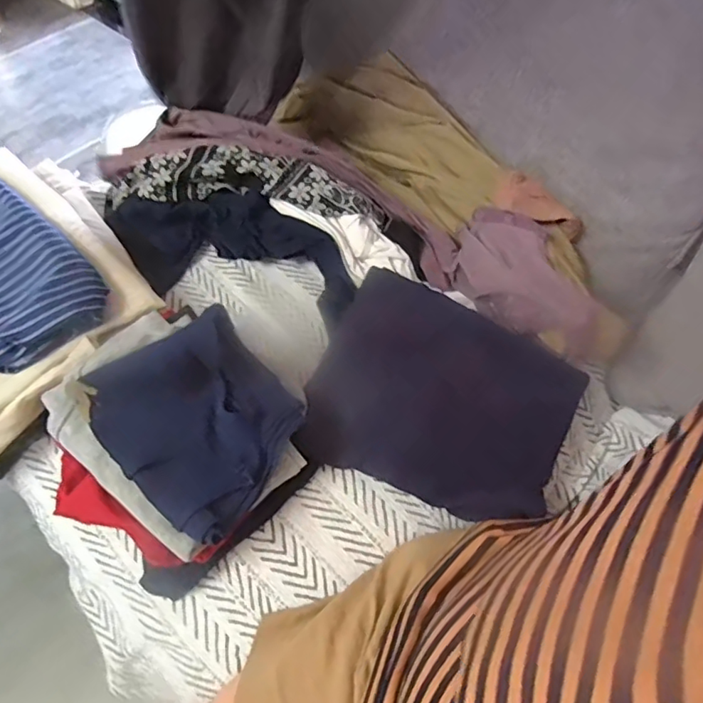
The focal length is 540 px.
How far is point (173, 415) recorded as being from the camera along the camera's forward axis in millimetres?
467

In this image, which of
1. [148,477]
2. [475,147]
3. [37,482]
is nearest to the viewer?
[148,477]

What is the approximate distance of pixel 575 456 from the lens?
0.60 meters

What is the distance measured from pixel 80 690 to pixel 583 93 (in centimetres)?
97.8

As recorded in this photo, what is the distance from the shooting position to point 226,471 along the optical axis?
45.3 centimetres

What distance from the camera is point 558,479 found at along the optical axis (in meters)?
0.60

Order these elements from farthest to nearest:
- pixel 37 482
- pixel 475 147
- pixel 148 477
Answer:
pixel 475 147 > pixel 37 482 > pixel 148 477

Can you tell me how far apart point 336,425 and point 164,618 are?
0.23 m

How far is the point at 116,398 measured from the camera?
0.47 metres

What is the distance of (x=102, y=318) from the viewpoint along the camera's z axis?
1.739 feet

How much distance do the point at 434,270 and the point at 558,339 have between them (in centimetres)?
15.5

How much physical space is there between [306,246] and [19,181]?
1.031 ft

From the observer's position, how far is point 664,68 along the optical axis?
50.2 cm

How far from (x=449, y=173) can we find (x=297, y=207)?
0.600ft

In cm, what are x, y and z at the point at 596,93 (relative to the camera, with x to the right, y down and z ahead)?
(24.5, -25.8, 54.4)

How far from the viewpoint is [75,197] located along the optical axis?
0.62 metres

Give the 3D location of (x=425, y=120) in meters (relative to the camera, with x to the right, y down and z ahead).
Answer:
(0.085, -0.268, 0.631)

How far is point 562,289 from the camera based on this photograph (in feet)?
1.79

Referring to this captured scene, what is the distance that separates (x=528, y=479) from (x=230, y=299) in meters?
0.37

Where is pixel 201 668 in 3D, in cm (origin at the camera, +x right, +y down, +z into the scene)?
(-12.9, 27.2, 46.7)

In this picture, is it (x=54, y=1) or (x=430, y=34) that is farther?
(x=54, y=1)

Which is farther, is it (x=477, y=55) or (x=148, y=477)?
(x=477, y=55)
